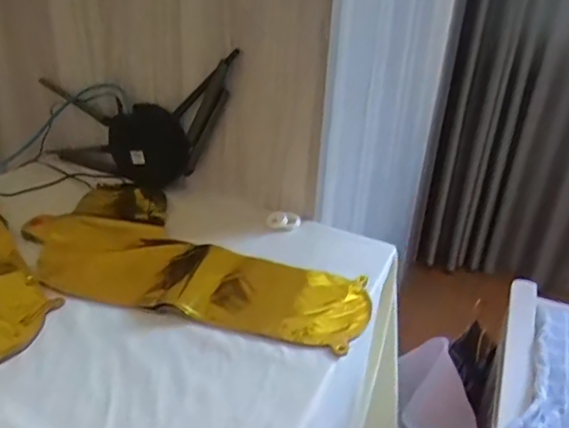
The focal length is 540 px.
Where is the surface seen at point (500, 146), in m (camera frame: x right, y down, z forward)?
(0.712, -0.221, 1.770)

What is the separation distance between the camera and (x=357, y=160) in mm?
869

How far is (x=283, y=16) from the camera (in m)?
0.60

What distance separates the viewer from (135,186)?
0.77m

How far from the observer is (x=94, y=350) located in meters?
0.47

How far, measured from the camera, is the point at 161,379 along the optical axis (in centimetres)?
44.7

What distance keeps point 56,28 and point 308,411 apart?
2.031ft

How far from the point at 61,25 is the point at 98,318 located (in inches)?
17.64

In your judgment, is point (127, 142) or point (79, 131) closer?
point (127, 142)

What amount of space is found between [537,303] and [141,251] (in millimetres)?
895

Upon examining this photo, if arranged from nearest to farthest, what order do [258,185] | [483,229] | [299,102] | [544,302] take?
[299,102] → [258,185] → [544,302] → [483,229]

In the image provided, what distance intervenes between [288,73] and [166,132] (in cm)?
20.2

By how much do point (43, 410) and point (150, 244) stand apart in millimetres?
236

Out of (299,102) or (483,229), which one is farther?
(483,229)

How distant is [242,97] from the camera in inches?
26.22

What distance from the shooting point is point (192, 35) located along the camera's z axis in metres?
0.66

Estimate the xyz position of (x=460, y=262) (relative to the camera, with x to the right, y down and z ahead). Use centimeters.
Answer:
(67.4, 18.8, 206.0)

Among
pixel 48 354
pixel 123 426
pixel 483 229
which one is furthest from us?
pixel 483 229

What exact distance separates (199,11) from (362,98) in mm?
290

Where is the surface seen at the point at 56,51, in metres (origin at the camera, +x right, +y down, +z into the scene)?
(-0.325, -0.231, 0.765)

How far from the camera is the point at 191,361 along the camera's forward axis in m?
0.47

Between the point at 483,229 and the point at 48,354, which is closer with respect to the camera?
the point at 48,354

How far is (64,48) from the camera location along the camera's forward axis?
2.485 feet
